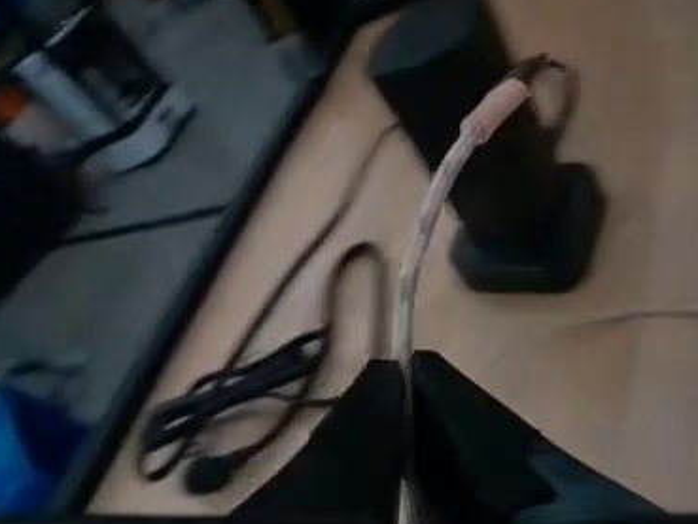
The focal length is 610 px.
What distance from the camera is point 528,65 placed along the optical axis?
48.8cm

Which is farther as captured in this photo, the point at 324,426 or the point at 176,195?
the point at 176,195

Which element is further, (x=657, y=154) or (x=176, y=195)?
(x=176, y=195)

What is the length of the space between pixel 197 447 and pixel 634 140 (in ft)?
1.096

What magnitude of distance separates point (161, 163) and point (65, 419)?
212.1cm

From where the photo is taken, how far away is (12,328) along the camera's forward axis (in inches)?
117.99

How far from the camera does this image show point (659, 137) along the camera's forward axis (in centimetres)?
36.9

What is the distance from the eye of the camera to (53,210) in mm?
3325

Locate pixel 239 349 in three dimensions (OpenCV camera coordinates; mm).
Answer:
(-77, 61, 429)

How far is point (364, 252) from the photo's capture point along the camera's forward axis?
45.3cm

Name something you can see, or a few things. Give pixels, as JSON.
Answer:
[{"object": "white cable", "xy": [407, 339]}]

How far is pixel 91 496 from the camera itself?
17.14 inches

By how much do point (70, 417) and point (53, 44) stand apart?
2223 millimetres

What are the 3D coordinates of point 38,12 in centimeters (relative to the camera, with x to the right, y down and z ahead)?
(-149.7, -120.3, 294.4)

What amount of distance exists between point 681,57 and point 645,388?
0.245 meters

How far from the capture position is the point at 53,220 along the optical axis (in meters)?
3.331

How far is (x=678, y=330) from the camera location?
0.936ft

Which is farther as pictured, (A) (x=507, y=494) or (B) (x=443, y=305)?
(B) (x=443, y=305)
